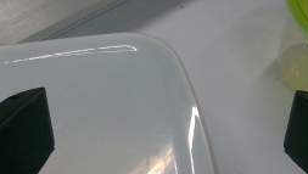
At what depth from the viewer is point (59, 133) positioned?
0.180 m

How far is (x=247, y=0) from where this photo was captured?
0.948 feet

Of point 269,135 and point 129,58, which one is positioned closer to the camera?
point 269,135

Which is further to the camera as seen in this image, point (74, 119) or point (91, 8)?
point (91, 8)

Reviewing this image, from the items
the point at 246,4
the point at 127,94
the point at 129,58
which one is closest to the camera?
the point at 127,94

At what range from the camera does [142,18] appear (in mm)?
265

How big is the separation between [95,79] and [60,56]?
0.040m

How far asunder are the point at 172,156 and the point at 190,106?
4.3 cm

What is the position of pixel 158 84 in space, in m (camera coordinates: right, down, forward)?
(0.004, -0.002, 0.211)

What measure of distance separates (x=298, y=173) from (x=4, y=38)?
0.246 meters

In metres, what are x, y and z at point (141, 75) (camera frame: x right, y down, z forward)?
(-0.010, -0.010, 0.218)

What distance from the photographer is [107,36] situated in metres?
0.243

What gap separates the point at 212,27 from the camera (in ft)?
0.849

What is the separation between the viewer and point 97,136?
0.180 m

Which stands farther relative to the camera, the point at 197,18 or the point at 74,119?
the point at 197,18

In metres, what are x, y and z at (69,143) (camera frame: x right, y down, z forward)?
(-0.057, 0.038, 0.176)

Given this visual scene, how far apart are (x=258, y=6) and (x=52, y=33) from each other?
20.7cm

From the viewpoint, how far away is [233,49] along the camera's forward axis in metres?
0.239

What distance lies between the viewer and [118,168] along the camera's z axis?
0.165 meters

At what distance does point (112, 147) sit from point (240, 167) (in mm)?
85

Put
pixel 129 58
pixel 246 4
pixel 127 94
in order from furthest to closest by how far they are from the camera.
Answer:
pixel 246 4
pixel 129 58
pixel 127 94

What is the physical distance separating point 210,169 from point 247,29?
15.1cm

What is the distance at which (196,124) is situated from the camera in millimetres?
188
